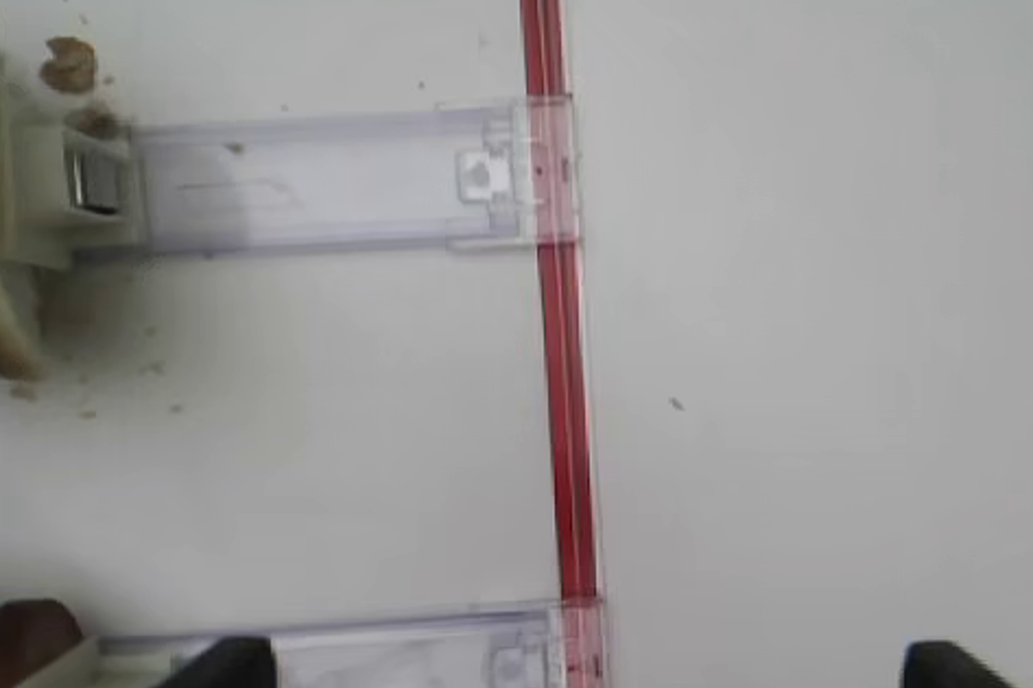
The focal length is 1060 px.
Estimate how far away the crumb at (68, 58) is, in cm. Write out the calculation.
Physical size: about 1.4 cm
Opposite edges: (68, 38), (68, 92)
Apparent size = 92 - 38 = 54 px
Depth = focal length * physical size / apparent size = 1060 * 1.4 / 54 = 27.5 cm
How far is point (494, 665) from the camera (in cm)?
29.0
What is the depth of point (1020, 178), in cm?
29.0
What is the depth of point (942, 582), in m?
0.29
